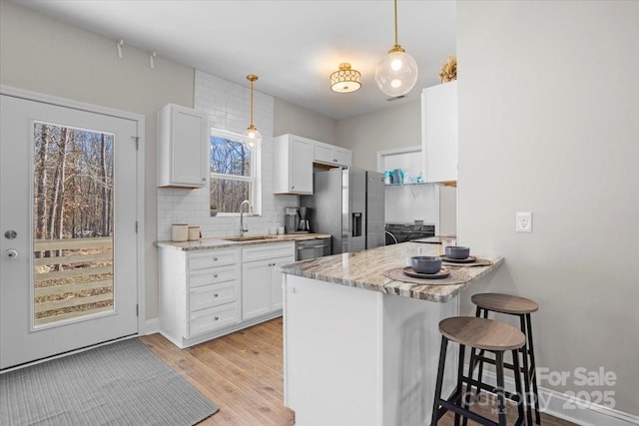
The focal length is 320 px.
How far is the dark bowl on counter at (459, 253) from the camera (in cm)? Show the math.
Endpoints: (445, 252), (469, 253)
True span ~ 14.5 cm
Span in the image = sqrt((469 - 445)**2 + (253 - 252)**2) = 24 px
Depth = focal length * true span / span in the image = 320 * 14.5 / 24 = 193.3 cm
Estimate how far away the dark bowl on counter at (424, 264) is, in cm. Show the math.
Endpoints: (410, 264), (441, 265)
True span ~ 14.1 cm
Span in the image = sqrt((441 - 410)**2 + (265 - 264)**2) = 31 px
Depth = focal length * true span / span in the image = 320 * 14.1 / 31 = 145.5 cm
